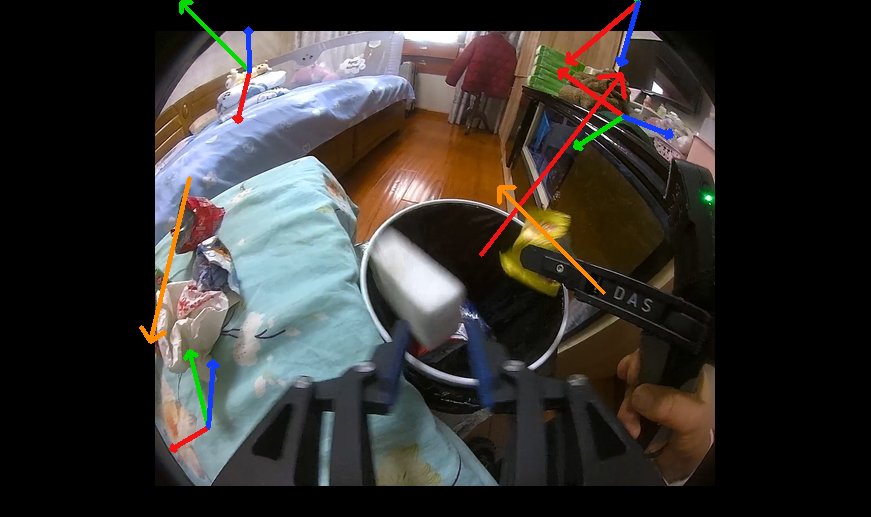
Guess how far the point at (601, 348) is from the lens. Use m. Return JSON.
{"result_m": 0.340}
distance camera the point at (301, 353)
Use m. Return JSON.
{"result_m": 0.133}
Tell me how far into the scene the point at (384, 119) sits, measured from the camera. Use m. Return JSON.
{"result_m": 1.160}
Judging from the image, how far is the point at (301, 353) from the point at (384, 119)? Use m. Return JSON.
{"result_m": 1.481}
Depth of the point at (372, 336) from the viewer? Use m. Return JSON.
{"result_m": 0.145}
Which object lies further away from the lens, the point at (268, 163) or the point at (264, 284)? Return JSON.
{"result": "point at (268, 163)"}
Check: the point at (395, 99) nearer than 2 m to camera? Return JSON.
{"result": true}
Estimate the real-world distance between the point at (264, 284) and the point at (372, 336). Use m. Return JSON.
{"result_m": 0.111}
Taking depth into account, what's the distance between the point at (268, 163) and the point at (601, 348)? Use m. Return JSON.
{"result_m": 1.003}
